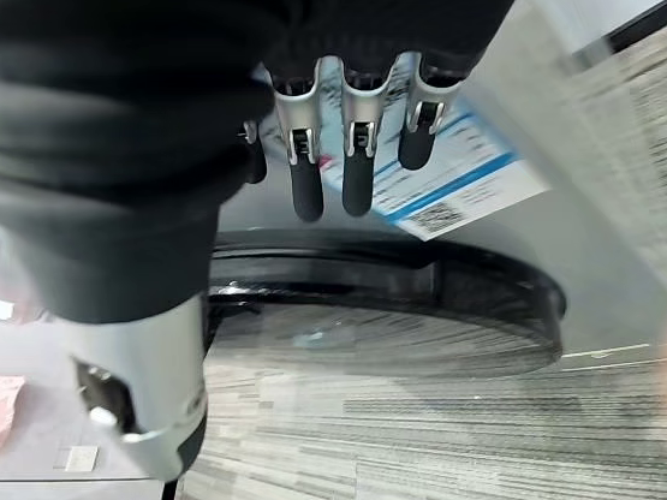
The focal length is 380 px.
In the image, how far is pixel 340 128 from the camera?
178 millimetres

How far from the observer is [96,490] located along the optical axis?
1188 mm

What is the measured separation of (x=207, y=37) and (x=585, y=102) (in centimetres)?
20.6

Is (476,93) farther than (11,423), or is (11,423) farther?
(11,423)

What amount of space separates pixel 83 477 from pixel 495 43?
5.120 ft

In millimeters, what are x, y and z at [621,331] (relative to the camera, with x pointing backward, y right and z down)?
(-445, 330, 93)

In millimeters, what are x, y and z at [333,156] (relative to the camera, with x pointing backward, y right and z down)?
(-206, 0, -50)

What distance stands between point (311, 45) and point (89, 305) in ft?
0.228

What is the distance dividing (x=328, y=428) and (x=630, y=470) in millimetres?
587

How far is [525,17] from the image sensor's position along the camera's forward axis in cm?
15.6

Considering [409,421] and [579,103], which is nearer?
[579,103]

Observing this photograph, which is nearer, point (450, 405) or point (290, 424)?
point (450, 405)

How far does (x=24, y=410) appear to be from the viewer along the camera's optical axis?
44.40 inches

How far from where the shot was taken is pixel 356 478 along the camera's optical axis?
2.632 ft

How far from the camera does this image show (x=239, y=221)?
0.268 metres

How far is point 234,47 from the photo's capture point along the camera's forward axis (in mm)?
61

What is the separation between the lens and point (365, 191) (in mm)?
172
